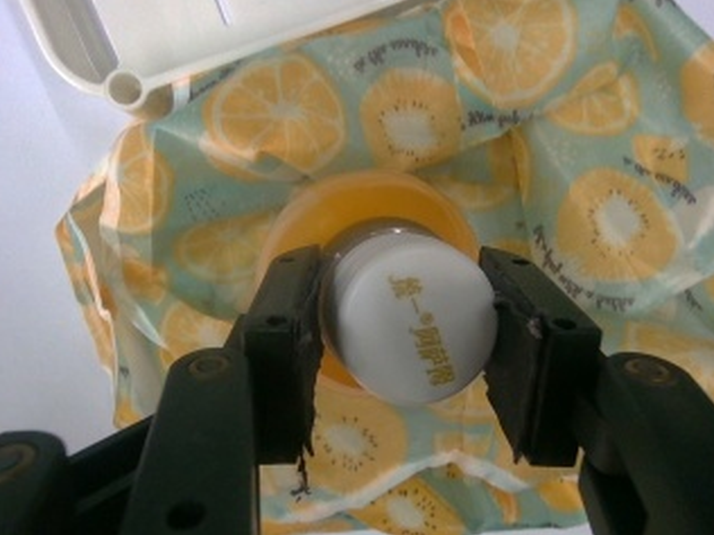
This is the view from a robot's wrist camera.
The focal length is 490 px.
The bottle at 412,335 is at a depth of 3.5 inches.
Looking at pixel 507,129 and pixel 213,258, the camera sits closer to pixel 507,129.
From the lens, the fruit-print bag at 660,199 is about 7.8 inches away.
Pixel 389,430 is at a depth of 7.4 inches.
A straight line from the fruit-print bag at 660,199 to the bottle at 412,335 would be 6.4 inches long.
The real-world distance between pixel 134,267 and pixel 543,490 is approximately 8.2 inches.
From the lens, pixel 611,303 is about 7.8 inches away.
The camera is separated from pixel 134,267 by 8.3 inches.
